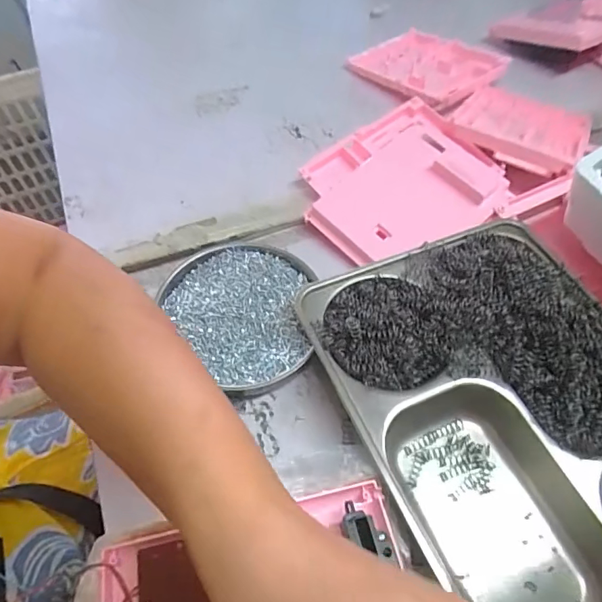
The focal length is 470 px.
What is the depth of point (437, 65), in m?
0.550
